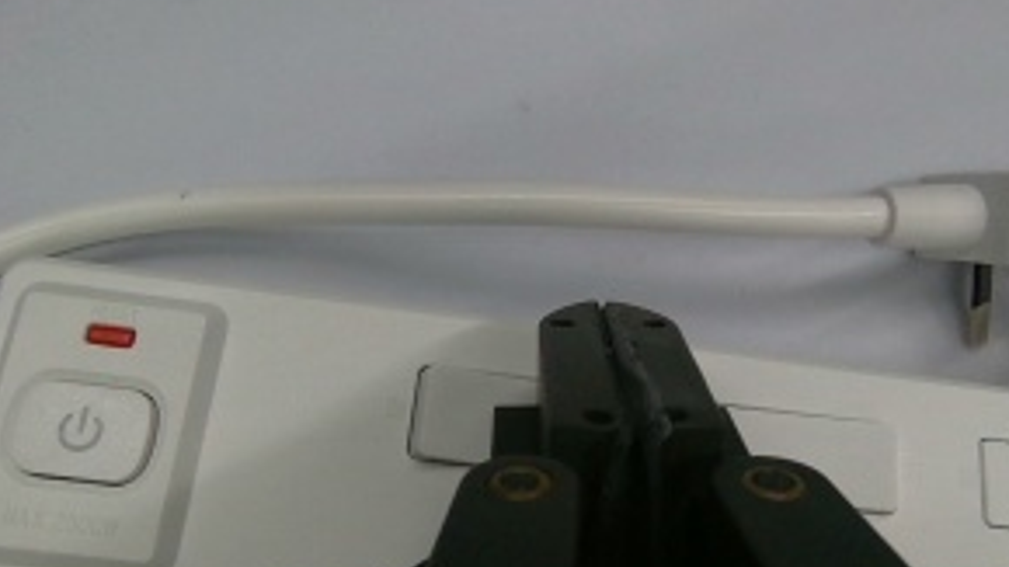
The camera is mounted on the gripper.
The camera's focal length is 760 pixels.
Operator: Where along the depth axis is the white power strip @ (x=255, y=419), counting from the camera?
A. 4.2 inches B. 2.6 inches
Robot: A. 4.2 inches
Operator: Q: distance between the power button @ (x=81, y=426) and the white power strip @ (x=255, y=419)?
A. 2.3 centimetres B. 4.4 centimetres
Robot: A. 2.3 centimetres
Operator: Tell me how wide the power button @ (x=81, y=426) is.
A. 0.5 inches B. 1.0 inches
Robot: A. 0.5 inches
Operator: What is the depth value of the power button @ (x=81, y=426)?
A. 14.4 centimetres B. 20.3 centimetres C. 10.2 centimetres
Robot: C. 10.2 centimetres
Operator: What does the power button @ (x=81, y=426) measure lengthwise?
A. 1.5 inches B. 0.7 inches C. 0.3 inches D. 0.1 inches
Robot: B. 0.7 inches
